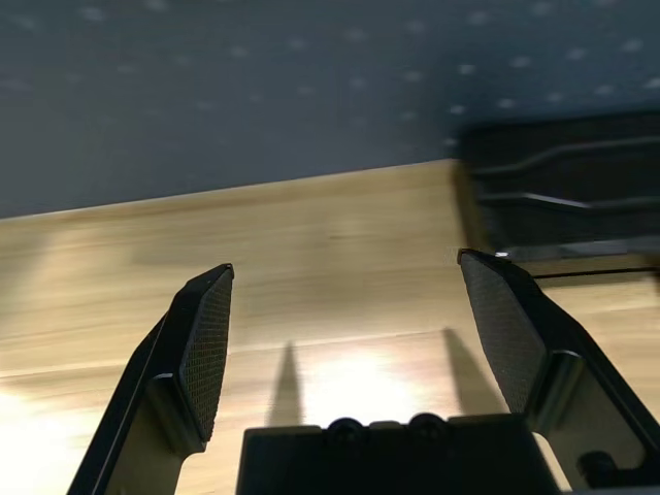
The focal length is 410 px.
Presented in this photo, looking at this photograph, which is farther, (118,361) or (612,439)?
(118,361)

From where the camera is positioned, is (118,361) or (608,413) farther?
(118,361)

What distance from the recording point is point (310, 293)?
0.251 m

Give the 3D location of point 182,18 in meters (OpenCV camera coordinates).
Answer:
(-0.069, -0.111, 0.195)

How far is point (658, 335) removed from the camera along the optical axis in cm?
22.4

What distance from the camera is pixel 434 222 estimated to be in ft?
0.887

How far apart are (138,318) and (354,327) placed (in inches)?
5.15

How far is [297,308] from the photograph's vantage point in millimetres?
246

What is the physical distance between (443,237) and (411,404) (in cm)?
10.8

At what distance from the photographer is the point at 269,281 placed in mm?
255

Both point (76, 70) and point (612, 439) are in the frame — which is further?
point (76, 70)

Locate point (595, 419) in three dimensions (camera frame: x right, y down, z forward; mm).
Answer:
(49, 31, 72)

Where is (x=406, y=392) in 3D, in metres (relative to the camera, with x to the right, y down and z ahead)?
(0.045, 0.078, 0.218)

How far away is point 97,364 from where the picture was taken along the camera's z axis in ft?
0.771

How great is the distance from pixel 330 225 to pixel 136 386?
0.201m

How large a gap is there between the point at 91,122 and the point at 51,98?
23 millimetres

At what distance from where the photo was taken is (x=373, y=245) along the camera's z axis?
0.264m

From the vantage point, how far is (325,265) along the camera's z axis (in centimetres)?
25.9

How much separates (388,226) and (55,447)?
228 millimetres

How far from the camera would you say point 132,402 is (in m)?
0.074

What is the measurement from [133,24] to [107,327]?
0.169m
